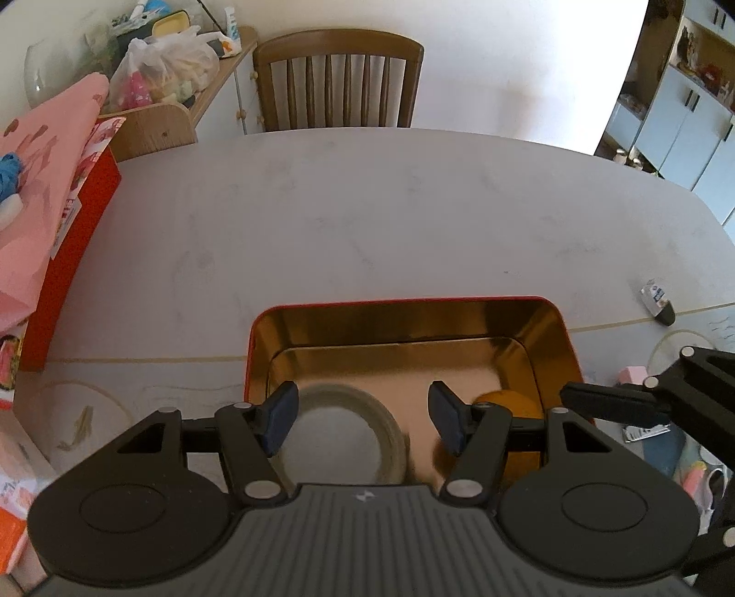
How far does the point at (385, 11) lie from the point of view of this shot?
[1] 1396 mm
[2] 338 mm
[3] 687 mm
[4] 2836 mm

3

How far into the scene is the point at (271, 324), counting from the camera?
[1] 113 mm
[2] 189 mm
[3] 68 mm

2

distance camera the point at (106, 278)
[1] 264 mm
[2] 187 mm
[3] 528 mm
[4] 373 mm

1

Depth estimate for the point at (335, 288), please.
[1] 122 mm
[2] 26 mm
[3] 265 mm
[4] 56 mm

3

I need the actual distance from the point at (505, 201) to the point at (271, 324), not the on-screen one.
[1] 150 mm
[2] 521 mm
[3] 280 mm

3

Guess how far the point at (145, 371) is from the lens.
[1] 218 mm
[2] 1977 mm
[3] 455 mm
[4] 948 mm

1

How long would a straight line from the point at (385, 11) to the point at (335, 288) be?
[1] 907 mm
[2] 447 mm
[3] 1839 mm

1

